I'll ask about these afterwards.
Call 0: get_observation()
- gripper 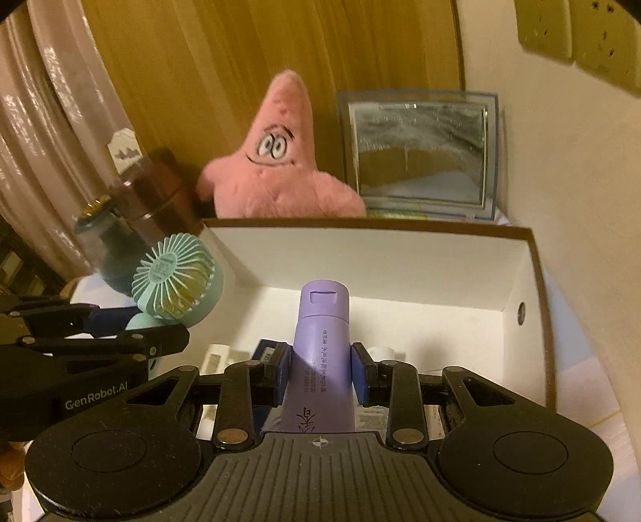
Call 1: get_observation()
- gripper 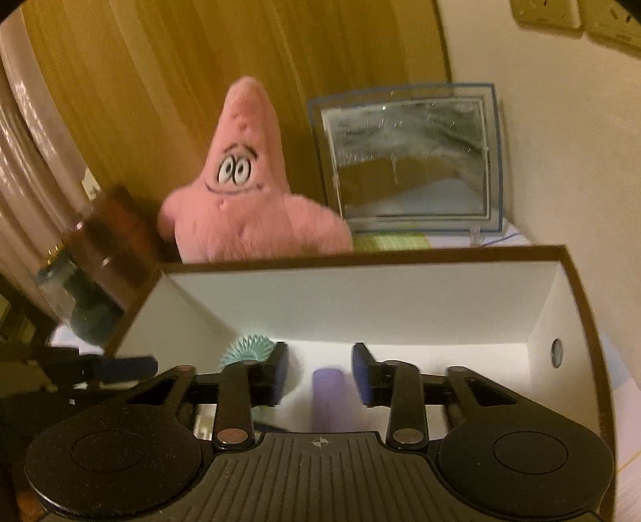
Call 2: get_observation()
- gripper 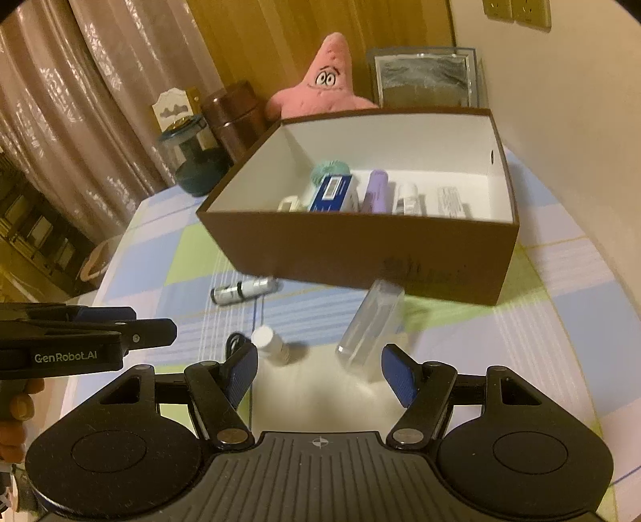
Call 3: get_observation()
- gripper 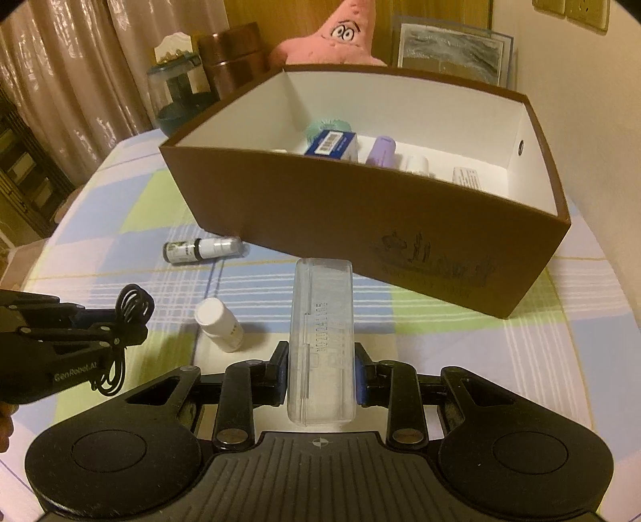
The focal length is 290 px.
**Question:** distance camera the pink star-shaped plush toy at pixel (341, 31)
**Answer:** The range from the camera to the pink star-shaped plush toy at pixel (341, 31) is 35.9 centimeters.

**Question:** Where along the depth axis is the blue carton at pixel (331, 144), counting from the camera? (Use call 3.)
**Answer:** The blue carton at pixel (331, 144) lies at roughly 28.4 centimeters from the camera.

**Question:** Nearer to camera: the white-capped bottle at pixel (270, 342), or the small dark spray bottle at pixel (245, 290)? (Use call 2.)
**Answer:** Of the white-capped bottle at pixel (270, 342) and the small dark spray bottle at pixel (245, 290), the shallower in depth is the white-capped bottle.

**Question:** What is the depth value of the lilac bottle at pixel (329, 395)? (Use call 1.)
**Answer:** The lilac bottle at pixel (329, 395) lies at roughly 22.5 centimeters from the camera.

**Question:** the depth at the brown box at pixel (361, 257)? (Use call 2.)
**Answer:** The z-distance from the camera to the brown box at pixel (361, 257) is 29.1 centimeters.

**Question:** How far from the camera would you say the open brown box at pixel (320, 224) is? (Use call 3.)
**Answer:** The camera is separated from the open brown box at pixel (320, 224) by 23.2 centimeters.

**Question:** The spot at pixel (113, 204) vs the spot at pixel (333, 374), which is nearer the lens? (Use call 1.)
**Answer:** Comparing the spot at pixel (113, 204) and the spot at pixel (333, 374), the smaller distance from the camera belongs to the spot at pixel (333, 374).

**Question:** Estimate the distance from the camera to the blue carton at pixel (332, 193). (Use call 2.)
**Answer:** The blue carton at pixel (332, 193) lies at roughly 36.1 centimeters from the camera.

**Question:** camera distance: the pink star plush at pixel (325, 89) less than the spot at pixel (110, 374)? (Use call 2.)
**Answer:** No.

